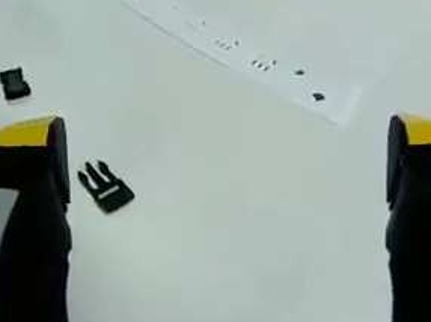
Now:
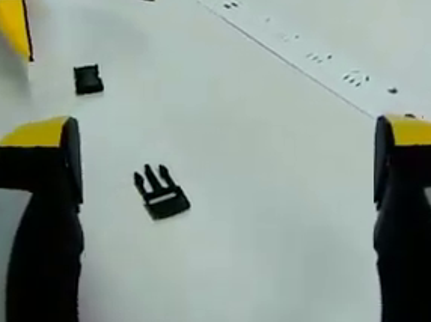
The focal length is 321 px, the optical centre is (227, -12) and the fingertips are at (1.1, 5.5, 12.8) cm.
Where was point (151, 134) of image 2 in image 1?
[88, 132]
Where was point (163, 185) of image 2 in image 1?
[106, 179]
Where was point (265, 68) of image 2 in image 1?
[179, 58]
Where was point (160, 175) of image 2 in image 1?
[101, 171]
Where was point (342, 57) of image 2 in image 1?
[250, 43]
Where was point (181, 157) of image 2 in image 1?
[120, 151]
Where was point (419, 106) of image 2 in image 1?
[329, 86]
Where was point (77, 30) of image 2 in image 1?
out of view
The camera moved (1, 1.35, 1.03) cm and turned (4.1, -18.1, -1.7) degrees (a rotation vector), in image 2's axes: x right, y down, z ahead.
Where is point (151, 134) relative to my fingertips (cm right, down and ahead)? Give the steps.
In image 1: (88, 132)
Lens distortion: too large to triangulate
Depth by eye ≈ 17.4 cm
Right of the camera ≈ -4.6 cm
Down from the camera ≈ 8.8 cm
Offset = (right, down, depth) - fingertips = (-4.6, 8.8, 17.4) - (1.1, 5.5, 12.8) = (-5.7, 3.3, 4.6) cm
Between the fingers? no
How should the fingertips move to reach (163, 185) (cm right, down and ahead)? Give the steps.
In image 1: (106, 179)
Lens distortion: too large to triangulate
Depth by eye ≈ 13.9 cm
Right of the camera ≈ -3.3 cm
Down from the camera ≈ 10.1 cm
Offset = (right, down, depth) - fingertips = (-3.3, 10.1, 13.9) - (1.1, 5.5, 12.8) = (-4.4, 4.6, 1.1) cm
Between the fingers? no
